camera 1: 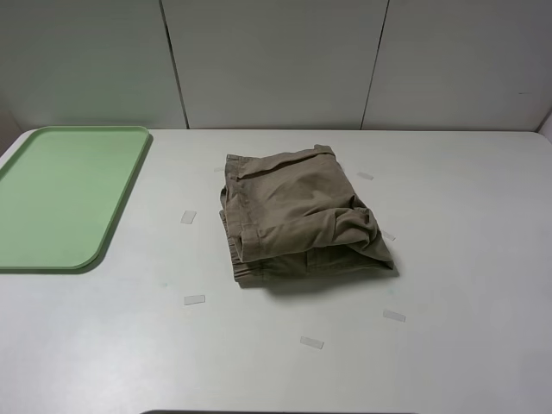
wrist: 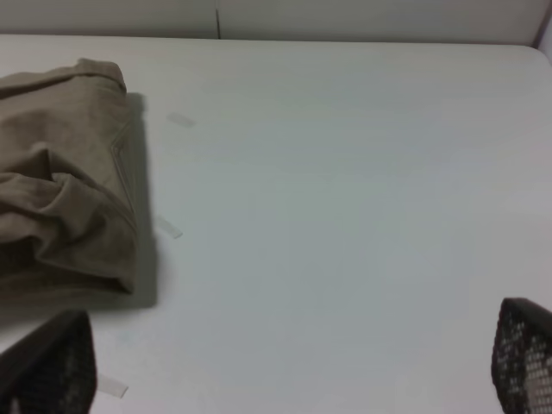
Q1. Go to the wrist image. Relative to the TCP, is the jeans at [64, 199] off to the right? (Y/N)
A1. N

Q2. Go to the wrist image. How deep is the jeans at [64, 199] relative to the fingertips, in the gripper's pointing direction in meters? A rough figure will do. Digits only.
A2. 0.25

